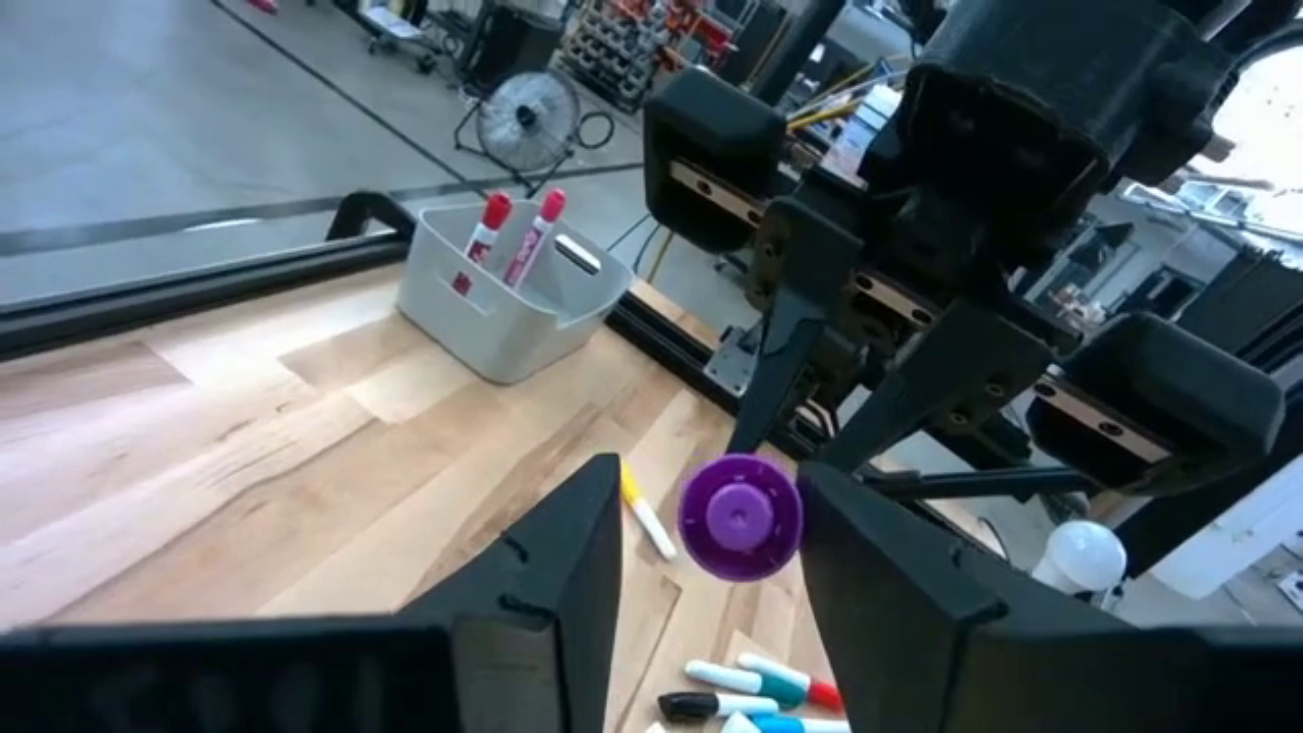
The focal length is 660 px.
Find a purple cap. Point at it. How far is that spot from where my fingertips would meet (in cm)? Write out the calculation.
Where the fingertips would meet: at (718, 488), depth ≈ 11.0 cm
Purple cap: at (740, 510), depth ≈ 9.3 cm
Ahead = object depth - fingertip depth = 9.3 - 11.0 = -1.7 cm
Right of the fingertips ≈ 0.2 cm
Down from the fingertips ≈ 0.0 cm
Total distance = sqrt(ahead^2 + right^2 + down^2) = sqrt((-1.7)^2 + 0.2^2 + 0.0^2) = 1.7 cm
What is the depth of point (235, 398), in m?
0.383
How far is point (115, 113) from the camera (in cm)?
205.1
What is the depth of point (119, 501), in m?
0.301
